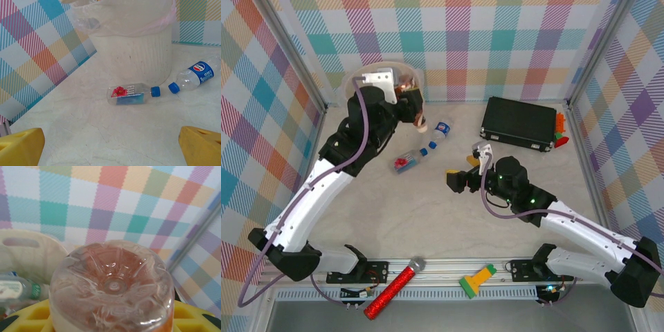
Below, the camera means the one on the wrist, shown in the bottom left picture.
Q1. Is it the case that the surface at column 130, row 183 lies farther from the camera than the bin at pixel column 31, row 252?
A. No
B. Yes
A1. B

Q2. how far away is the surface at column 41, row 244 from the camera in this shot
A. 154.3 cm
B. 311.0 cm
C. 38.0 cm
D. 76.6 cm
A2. C

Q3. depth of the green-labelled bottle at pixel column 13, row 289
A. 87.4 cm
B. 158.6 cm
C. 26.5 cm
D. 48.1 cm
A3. C

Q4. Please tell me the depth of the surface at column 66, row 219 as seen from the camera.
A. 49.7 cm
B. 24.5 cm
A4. A

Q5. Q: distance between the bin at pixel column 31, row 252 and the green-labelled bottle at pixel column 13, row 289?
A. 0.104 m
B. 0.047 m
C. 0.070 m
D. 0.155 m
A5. D

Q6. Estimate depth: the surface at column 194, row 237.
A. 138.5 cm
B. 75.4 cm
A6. B

